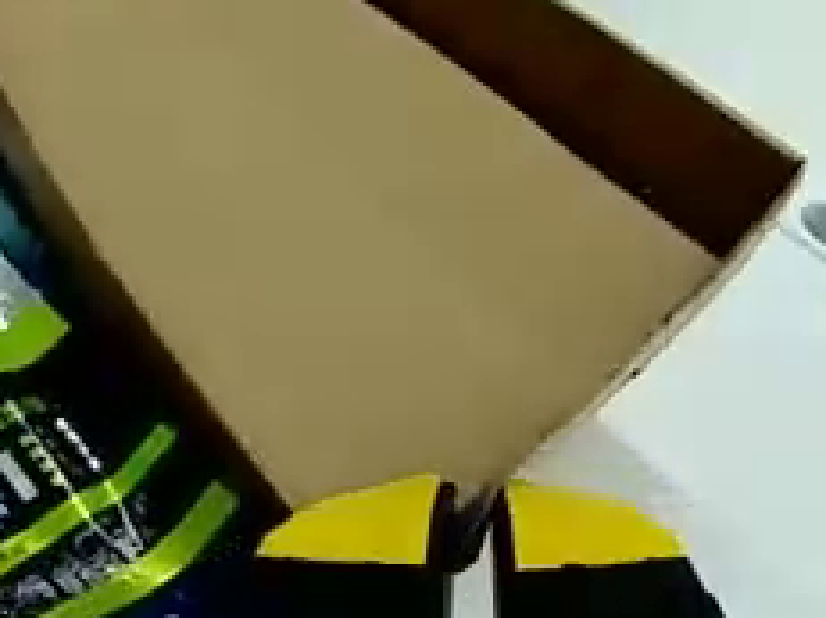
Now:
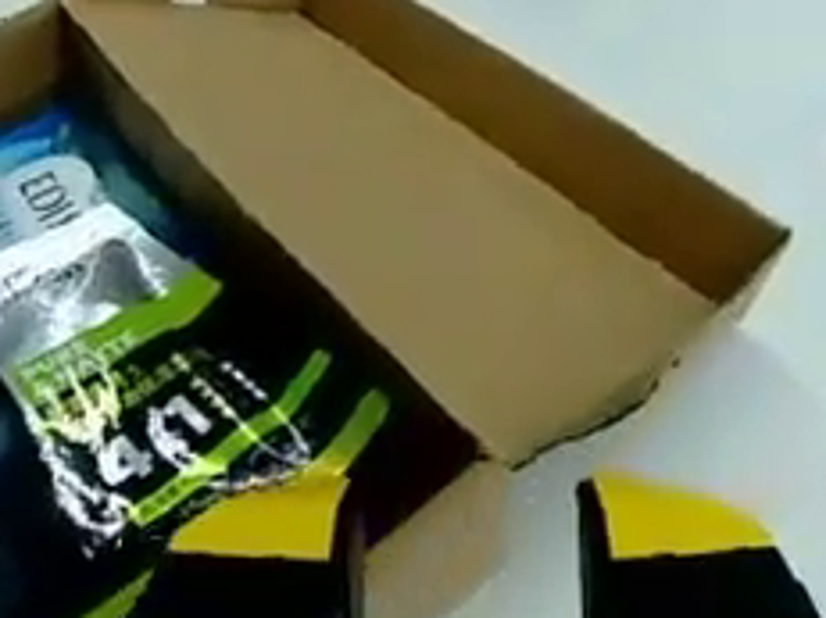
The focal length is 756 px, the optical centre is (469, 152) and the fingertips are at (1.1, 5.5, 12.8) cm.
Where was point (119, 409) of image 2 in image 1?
out of view
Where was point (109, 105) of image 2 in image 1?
out of view
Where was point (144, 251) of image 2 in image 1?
out of view
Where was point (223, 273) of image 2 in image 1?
[71, 313]
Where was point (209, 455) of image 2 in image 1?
[31, 528]
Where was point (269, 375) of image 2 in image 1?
[106, 443]
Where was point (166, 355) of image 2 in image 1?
out of view
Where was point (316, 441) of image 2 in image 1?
[150, 530]
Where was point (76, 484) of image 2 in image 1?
out of view
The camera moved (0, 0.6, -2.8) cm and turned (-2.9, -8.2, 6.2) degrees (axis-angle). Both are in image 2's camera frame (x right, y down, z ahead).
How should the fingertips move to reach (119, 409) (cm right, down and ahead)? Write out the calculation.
Match in image 1: out of view, so can't triangulate
Depth by eye ≈ 18.3 cm
Right of the camera ≈ -9.6 cm
Down from the camera ≈ 7.1 cm
Offset = (right, down, depth) - fingertips = (-9.6, 7.1, 18.3) - (1.1, 5.5, 12.8) = (-10.7, 1.6, 5.5) cm
Between the fingers? no
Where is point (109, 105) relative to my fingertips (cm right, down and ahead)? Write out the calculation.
Match in image 1: out of view, so can't triangulate
Depth by eye ≈ 29.6 cm
Right of the camera ≈ -15.4 cm
Down from the camera ≈ -2.0 cm
Offset = (right, down, depth) - fingertips = (-15.4, -2.0, 29.6) - (1.1, 5.5, 12.8) = (-16.5, -7.5, 16.8) cm
Between the fingers? no
